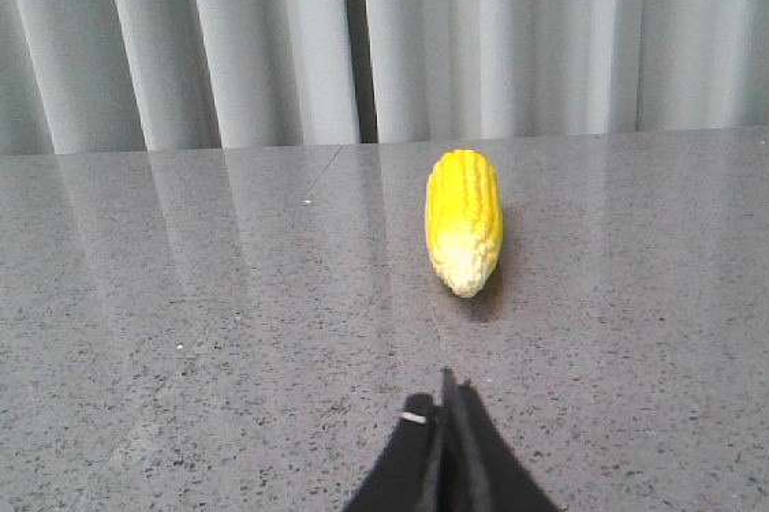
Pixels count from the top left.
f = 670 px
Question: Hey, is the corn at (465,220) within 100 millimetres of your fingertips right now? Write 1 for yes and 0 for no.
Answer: 0

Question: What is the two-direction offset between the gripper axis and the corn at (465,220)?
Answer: 13 millimetres to the right, 39 millimetres down

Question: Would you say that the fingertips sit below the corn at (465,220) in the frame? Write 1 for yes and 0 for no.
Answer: 1

